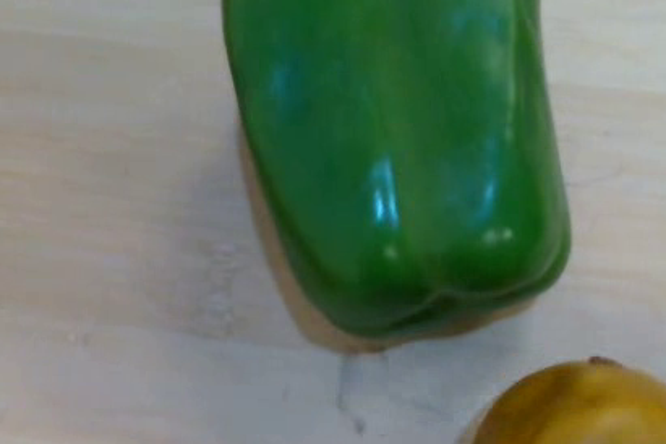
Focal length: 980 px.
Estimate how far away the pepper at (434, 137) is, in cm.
17.8
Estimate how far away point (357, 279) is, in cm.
18.0
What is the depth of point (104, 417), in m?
0.24
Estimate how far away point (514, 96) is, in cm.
17.3
